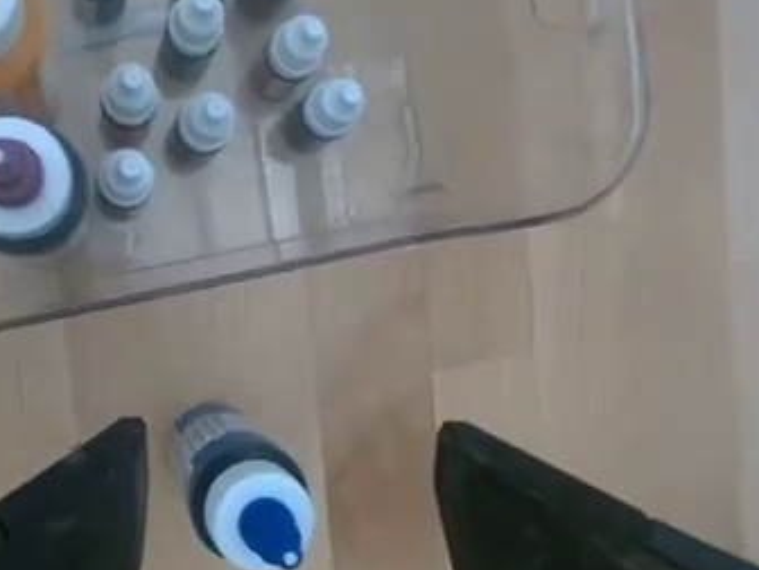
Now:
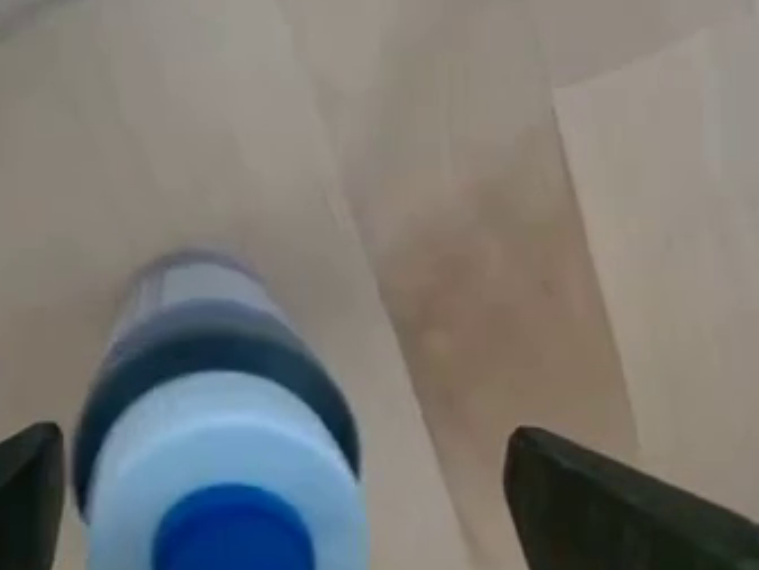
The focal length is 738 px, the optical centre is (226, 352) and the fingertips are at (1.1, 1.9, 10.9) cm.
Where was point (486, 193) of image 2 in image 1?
[389, 413]
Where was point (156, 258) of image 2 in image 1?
[203, 405]
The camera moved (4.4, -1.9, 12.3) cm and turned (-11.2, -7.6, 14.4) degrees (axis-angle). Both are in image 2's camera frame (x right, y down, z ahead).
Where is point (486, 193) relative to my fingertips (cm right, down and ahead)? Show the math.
Same point in image 1: (389, 413)
Lens distortion: small
Corrected for the turn = (389, 413) rotated by (11.2, 7.6, -14.4) degrees = (489, 212)
Shift in y = 212 - 193 = 19 px
Pixels from centre = 212 - 352 = -140 px
Depth = (focal length * move down - pixels from centre * move ahead) / shift = (738 * (-1.9) - (-140) * 12.3) / 19 = (-1402.2 - (-1722)) / 19 = 319.8 / 19 = 16.8 cm
Right of the camera = (x - centre x) * depth / focal length = (486 - 226) * 16.8 / 738 = 5.9 cm
Down from the camera = (y - centre y) * depth / focal length = (193 - 352) * 16.8 / 738 = -3.6 cm
Offset = (right, down, depth) - fingertips = (5.9, -3.6, 16.8) - (1.1, 1.9, 10.9) = (4.8, -5.5, 5.9) cm
Is that point where the fingertips would close? no
